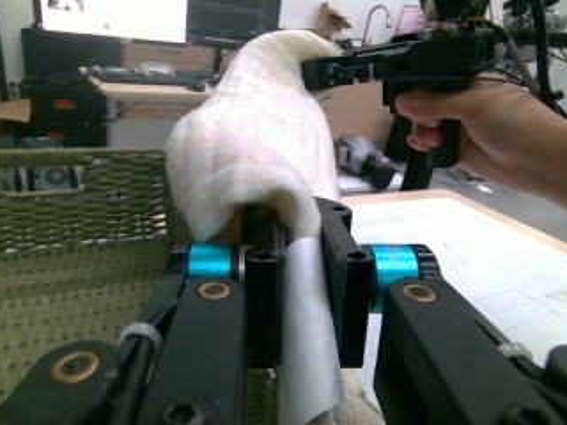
Measured from the camera, the spot at (268,347) is 83 mm away.
The spot at (564,277) appears at a camera distance of 564 mm.
From the lens, the spot at (456,20) is about 289 mm away.
The spot at (61,66) appears at a camera distance of 2488 mm.
Measured point to point, the spot at (550,139) and the spot at (54,372) are 314 mm apart.
The distance between the lens and the spot at (11,41) is 2399 mm.
